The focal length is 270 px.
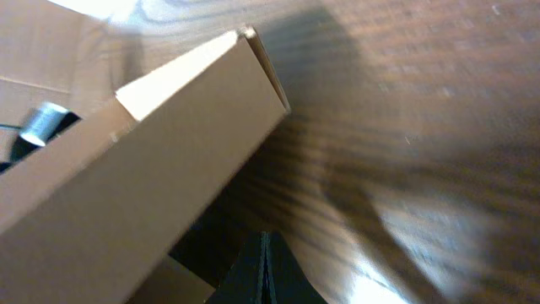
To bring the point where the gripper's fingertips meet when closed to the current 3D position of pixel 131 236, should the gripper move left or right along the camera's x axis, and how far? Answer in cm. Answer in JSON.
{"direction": "left", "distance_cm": 4.2}

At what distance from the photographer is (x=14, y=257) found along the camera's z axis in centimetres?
6.8

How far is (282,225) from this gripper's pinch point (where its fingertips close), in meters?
0.040

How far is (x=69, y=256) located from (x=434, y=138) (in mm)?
115

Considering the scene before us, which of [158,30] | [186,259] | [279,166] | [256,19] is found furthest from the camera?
[158,30]

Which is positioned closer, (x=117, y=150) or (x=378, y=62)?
(x=117, y=150)

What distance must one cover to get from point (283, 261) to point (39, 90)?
0.887 meters

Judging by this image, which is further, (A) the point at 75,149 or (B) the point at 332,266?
(A) the point at 75,149

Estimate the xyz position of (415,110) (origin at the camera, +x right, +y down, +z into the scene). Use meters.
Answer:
(0.051, -0.014, 0.094)

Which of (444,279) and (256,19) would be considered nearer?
(444,279)

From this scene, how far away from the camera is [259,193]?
5.84 inches

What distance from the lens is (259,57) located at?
0.110 metres

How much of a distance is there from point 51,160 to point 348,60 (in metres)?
0.232

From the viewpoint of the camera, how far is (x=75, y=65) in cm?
71.2

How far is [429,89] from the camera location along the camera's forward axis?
92 mm

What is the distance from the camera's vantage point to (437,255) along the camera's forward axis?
0.280 ft

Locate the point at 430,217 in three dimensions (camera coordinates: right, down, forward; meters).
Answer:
(0.053, 0.021, 0.088)

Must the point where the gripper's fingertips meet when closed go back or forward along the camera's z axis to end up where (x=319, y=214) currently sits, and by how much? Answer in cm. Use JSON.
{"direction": "forward", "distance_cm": 2.4}

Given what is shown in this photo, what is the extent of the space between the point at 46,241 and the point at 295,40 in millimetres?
128

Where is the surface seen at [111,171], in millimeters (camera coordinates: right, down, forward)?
(-46, 6, 81)

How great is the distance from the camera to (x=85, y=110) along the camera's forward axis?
0.547 m

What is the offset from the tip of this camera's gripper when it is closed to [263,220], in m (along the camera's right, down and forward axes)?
(-0.002, 0.002, 0.049)

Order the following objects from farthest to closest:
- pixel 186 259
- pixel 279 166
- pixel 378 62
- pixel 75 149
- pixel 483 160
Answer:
pixel 75 149 → pixel 186 259 → pixel 279 166 → pixel 378 62 → pixel 483 160

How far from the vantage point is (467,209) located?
8.1 cm

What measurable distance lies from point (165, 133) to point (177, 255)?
0.150 meters

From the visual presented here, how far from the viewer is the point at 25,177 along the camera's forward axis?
207mm

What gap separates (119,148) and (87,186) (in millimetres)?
14
